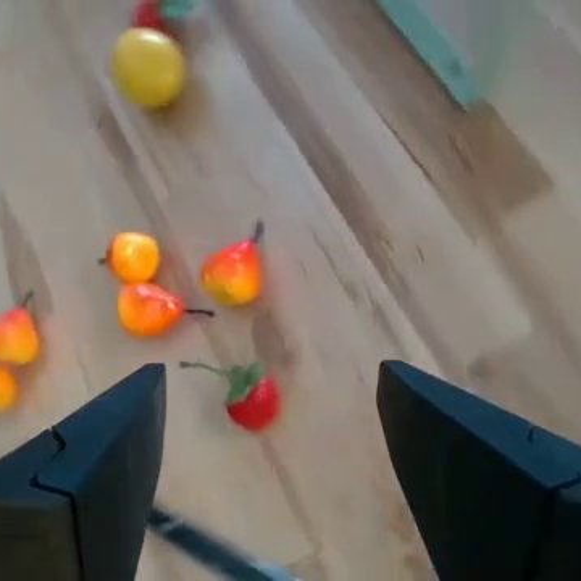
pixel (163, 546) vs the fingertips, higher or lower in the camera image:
lower
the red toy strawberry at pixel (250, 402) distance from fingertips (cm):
14.9
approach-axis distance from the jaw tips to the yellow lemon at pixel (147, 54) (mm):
235
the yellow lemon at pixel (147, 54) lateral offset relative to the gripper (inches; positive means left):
2.4
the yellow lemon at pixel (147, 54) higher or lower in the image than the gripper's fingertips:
higher
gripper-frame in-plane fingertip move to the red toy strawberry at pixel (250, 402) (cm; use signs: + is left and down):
[0.1, 8.5]
